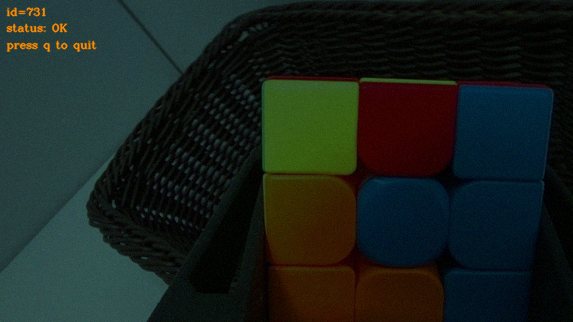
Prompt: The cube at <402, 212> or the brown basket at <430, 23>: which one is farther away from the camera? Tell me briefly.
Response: My answer is the brown basket.

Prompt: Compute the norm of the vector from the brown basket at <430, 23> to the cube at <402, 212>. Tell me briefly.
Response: Approximately 19.1 centimeters.

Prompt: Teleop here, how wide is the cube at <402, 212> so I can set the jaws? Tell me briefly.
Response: Roughly 1.9 centimeters.

